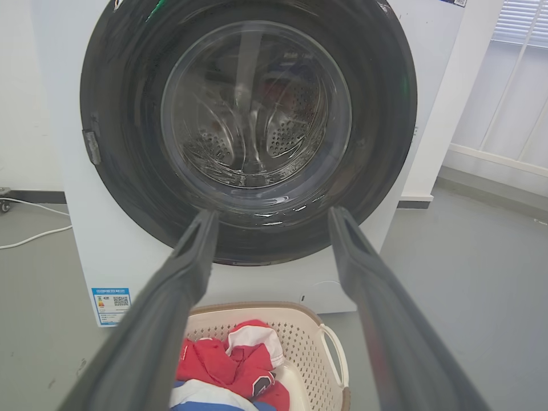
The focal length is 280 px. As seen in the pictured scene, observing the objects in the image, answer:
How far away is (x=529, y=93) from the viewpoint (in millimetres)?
1396

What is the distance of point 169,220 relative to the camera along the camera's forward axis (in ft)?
1.552

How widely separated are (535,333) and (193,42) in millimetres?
1109

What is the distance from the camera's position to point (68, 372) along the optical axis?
21.81 inches

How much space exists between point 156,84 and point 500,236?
4.786 ft

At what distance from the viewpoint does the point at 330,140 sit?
19.76 inches

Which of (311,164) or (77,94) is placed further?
(311,164)

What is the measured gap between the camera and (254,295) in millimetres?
634

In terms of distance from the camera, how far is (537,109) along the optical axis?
140.0 centimetres

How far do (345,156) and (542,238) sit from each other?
134.5 cm

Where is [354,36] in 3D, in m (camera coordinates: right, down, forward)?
(0.111, -0.235, 0.372)

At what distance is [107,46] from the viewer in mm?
340

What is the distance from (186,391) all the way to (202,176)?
345 millimetres

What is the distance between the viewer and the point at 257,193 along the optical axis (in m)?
0.548

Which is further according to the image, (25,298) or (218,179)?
(25,298)

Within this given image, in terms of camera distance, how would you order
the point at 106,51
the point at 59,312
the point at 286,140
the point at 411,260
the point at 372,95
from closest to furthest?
the point at 106,51 < the point at 372,95 < the point at 286,140 < the point at 59,312 < the point at 411,260

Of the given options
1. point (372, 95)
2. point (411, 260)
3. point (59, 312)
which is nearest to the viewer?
point (372, 95)

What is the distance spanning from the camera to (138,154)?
0.425 metres

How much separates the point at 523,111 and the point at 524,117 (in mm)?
36

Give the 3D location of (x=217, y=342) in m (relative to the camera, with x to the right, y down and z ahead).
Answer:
(-0.105, 0.251, 0.524)

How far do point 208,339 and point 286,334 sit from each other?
0.159m

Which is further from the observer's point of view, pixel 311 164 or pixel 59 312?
pixel 59 312

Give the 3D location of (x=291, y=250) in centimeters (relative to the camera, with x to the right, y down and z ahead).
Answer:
(3.2, 8.4, 52.6)
